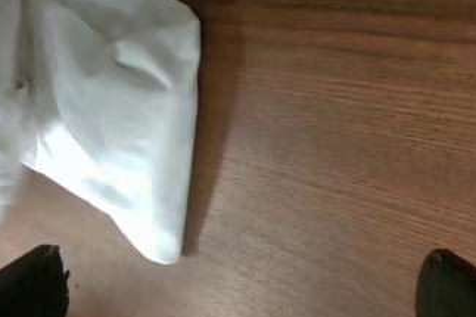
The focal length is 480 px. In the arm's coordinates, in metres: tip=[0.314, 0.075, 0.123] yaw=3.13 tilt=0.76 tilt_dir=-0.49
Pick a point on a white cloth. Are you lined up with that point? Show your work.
White cloth: pixel (67, 68)
Spot straight below the gripper: (451, 156)
Gap right in the image: about -0.214 m
Gap up in the image: about 0.031 m
Image right, in the arm's axes = (cos(yaw), sin(yaw)) = (cos(3.13), sin(3.13)) = (-1.000, 0.012)
Image up, in the arm's axes = (-sin(yaw), cos(yaw)) = (-0.012, -1.000)
Move = gap right * image right + gap up * image up = -0.214 * (-1.000, 0.012) + 0.031 * (-0.012, -1.000) = (0.214, -0.034) m
New position = tip + move = (0.314, 0.075) + (0.214, -0.034) = (0.528, 0.041) m
Length of the move = sqrt(0.214^2 + (-0.034)^2) = 0.217 m
Lined up (within 0.02 m)? 0.217 >= 0.02, so no
